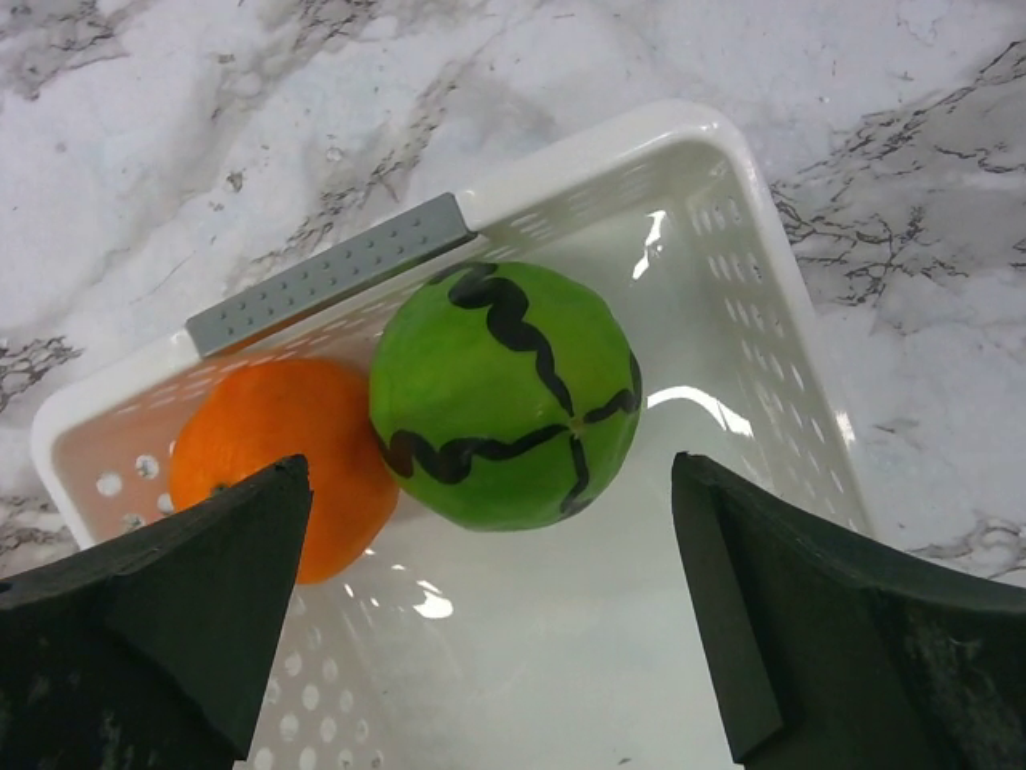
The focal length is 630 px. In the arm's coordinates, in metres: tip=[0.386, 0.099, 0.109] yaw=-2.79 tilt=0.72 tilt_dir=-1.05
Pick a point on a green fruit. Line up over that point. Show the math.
Green fruit: at (507, 376)
Going straight down, the gripper lands at: (498, 464)
Offset right in the picture ~ 0.003 m
Offset up in the picture ~ 0.021 m
Picture right, in the arm's axes = (cos(yaw), sin(yaw)) = (cos(-2.79), sin(-2.79)) = (-0.939, -0.344)
Picture up, in the arm's axes = (-sin(yaw), cos(yaw)) = (0.344, -0.939)
Move = offset right * picture right + offset up * picture up = 0.003 * (-0.939, -0.344) + 0.021 * (0.344, -0.939) = (0.004, -0.021) m
Target = tip + move = (0.386, 0.099) + (0.004, -0.021) = (0.390, 0.078) m
Distance to move = sqrt(0.004**2 + (-0.021)**2) = 0.021 m
Lined up before moving (within 0.02 m)? 0.021 >= 0.02, so no
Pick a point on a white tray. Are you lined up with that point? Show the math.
White tray: at (460, 650)
Going straight down, the gripper lands at: (498, 464)
Offset right in the picture ~ -0.036 m
Offset up in the picture ~ -0.107 m
Picture right, in the arm's axes = (cos(yaw), sin(yaw)) = (cos(-2.79), sin(-2.79)) = (-0.939, -0.344)
Picture up, in the arm's axes = (-sin(yaw), cos(yaw)) = (0.344, -0.939)
Move = offset right * picture right + offset up * picture up = -0.036 * (-0.939, -0.344) + (-0.107) * (0.344, -0.939) = (-0.003, 0.113) m
Target = tip + move = (0.386, 0.099) + (-0.003, 0.113) = (0.383, 0.212) m
Distance to move = sqrt((-0.003)**2 + 0.113**2) = 0.113 m
Lined up (within 0.02 m)? 0.113 >= 0.02, so no
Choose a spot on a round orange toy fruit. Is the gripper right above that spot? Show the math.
Round orange toy fruit: at (276, 409)
Going straight down, the gripper lands at: (498, 464)
Offset right in the picture ~ -0.070 m
Offset up in the picture ~ 0.009 m
Picture right, in the arm's axes = (cos(yaw), sin(yaw)) = (cos(-2.79), sin(-2.79)) = (-0.939, -0.344)
Picture up, in the arm's axes = (-sin(yaw), cos(yaw)) = (0.344, -0.939)
Move = offset right * picture right + offset up * picture up = -0.070 * (-0.939, -0.344) + 0.009 * (0.344, -0.939) = (0.069, 0.016) m
Target = tip + move = (0.386, 0.099) + (0.069, 0.016) = (0.455, 0.115) m
Distance to move = sqrt(0.069**2 + 0.016**2) = 0.071 m
Lined up (within 0.02 m)? 0.071 >= 0.02, so no
